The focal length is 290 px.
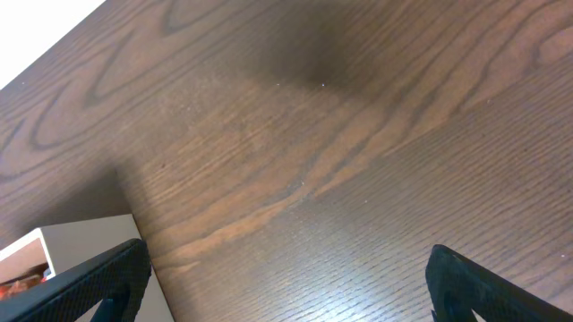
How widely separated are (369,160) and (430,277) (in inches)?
7.18

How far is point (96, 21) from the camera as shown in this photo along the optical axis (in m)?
0.372

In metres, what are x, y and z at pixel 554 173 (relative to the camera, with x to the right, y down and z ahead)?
(0.217, 0.011, 0.230)

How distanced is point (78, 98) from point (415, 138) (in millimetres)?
403

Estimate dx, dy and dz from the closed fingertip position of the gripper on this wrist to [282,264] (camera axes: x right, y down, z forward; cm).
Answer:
(-0.1, 6.7, 18.9)

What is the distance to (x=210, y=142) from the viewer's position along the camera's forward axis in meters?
0.314

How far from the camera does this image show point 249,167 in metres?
0.300

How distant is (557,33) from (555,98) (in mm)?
55

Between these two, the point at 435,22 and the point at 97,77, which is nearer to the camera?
the point at 435,22

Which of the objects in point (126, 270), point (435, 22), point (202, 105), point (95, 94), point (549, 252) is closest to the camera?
point (126, 270)

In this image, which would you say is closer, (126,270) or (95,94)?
(126,270)

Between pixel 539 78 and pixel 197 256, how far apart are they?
355 mm

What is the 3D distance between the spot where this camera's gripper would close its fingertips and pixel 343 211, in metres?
0.186

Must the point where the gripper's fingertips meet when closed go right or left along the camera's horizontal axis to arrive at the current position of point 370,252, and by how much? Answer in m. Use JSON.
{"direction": "right", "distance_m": 0.078}

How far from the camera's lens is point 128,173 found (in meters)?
0.340

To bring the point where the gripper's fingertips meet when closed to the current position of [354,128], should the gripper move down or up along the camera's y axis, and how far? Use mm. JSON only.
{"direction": "up", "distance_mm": 65}

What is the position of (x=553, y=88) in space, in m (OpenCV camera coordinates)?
(0.220, -0.059, 0.235)

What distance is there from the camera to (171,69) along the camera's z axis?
0.335m

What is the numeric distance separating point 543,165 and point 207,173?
0.304m

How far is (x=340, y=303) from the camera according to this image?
0.873 feet

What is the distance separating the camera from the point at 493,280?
68 mm

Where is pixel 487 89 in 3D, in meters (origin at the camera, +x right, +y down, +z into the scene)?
(0.175, -0.060, 0.248)

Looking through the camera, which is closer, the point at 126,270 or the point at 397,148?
the point at 126,270

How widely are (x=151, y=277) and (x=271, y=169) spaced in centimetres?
17.8

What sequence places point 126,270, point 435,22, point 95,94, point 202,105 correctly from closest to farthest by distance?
point 126,270
point 435,22
point 202,105
point 95,94

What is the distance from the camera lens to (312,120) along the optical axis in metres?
0.286

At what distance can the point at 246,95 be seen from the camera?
12.10 inches
